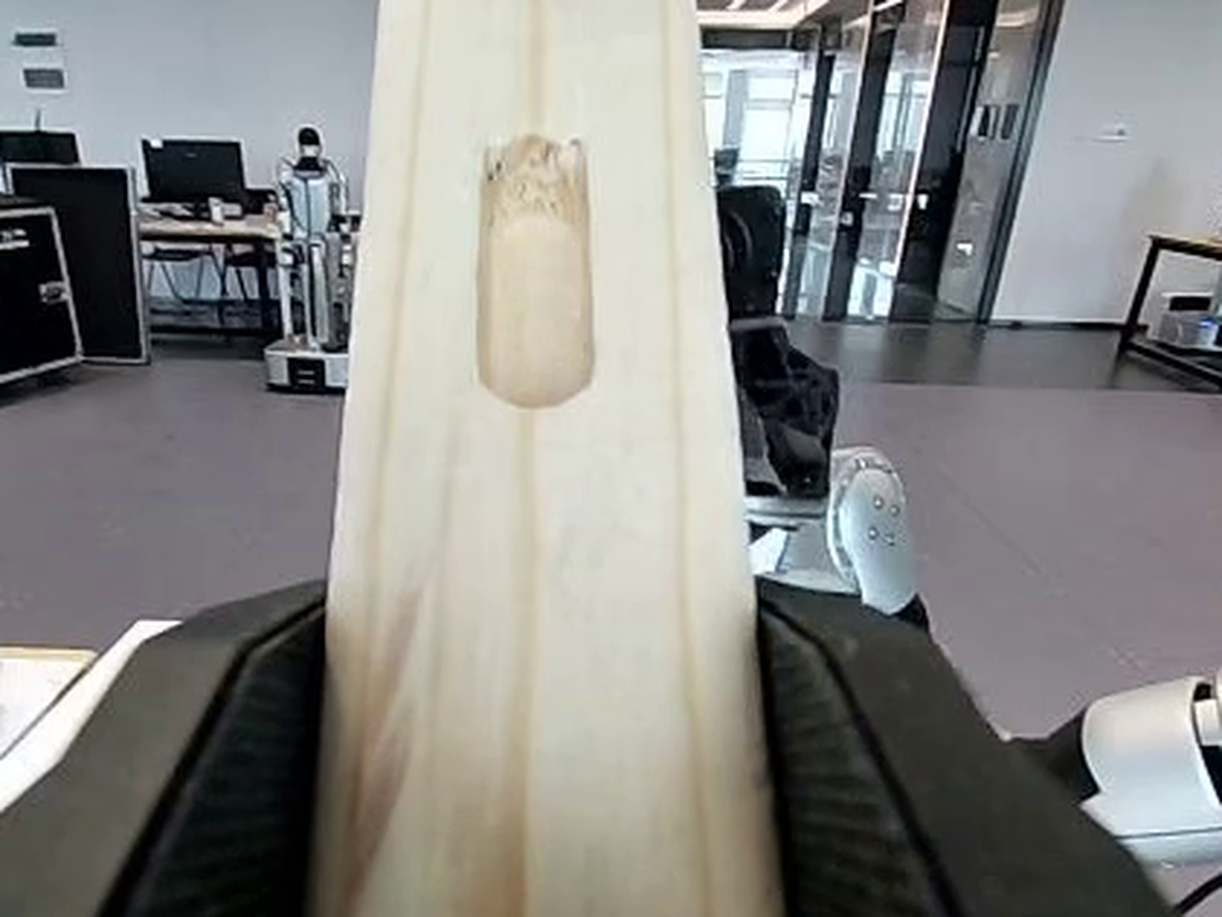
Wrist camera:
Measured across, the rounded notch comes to 1.2 centimeters.
